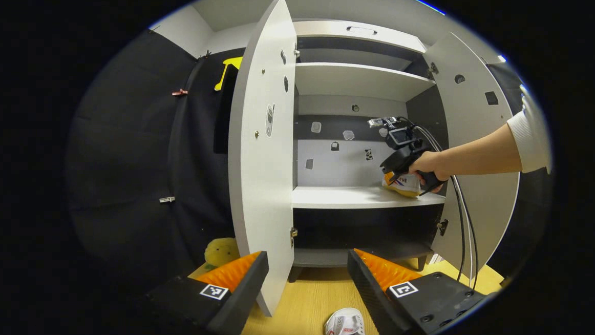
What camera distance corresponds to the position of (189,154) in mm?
773

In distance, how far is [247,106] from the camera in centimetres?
15.6

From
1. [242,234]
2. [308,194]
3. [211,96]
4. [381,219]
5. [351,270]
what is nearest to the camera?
[351,270]

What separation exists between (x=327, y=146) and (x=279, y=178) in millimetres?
412

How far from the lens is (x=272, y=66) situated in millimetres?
214

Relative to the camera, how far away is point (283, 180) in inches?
12.29

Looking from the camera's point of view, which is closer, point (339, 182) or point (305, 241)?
point (305, 241)

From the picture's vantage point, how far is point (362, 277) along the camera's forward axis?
8.8cm

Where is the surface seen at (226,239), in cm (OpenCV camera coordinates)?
(-27.9, 31.1, 53.5)

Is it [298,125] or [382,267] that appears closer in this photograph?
[382,267]

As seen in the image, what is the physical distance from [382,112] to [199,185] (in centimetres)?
99.2

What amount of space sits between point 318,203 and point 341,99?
0.512 m

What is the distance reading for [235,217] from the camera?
15.5 centimetres

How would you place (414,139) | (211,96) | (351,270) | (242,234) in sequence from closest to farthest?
(351,270) → (242,234) → (414,139) → (211,96)

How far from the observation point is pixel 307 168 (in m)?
0.664

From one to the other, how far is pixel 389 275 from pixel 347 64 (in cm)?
55.6

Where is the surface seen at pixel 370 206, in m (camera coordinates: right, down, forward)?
(0.182, 0.110, 0.367)

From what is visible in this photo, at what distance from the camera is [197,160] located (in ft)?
2.561

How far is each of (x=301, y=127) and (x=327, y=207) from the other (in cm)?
40.9

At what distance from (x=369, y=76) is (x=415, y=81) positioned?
0.167 m

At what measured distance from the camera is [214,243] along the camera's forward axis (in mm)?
500

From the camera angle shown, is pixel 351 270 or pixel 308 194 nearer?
pixel 351 270

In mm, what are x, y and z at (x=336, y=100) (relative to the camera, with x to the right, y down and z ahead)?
(162, -326, 627)
